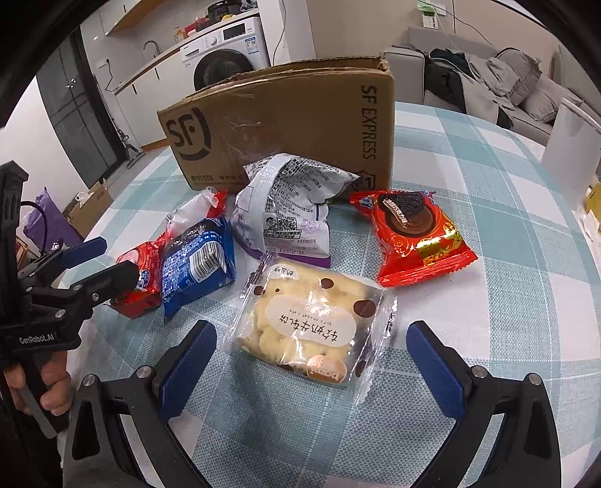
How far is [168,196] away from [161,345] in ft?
0.707

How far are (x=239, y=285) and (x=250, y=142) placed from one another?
11.6 centimetres

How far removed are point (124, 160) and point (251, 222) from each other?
3.163 m

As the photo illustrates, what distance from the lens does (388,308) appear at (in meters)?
0.130

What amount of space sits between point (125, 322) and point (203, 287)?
0.106 meters

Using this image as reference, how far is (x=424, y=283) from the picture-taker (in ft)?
0.481

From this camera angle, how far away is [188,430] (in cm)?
10.5

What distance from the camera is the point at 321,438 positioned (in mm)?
100

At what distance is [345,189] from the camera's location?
185mm

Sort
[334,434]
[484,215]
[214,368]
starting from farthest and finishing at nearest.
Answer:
[484,215] > [214,368] > [334,434]

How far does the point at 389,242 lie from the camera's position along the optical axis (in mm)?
138

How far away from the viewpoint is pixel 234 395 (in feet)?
0.392

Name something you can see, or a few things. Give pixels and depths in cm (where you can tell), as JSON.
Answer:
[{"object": "white cylinder", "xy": [571, 146]}, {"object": "blue cookie pack", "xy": [197, 259], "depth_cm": 14.9}, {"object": "brown SF cardboard box", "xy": [285, 124], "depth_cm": 14.7}, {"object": "red chocolate packet", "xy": [417, 236], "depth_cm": 13.4}, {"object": "silver crisp bag", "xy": [289, 210], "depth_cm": 16.1}, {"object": "clear-wrapped soft cake", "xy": [311, 323]}]

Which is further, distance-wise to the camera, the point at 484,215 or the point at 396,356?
the point at 484,215

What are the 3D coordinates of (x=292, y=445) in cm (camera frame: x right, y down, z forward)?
(-1.1, 10.5, 9.9)

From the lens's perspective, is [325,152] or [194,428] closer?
[194,428]

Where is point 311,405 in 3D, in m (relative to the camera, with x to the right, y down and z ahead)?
(0.000, 0.083, 0.112)

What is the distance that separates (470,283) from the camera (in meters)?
0.140
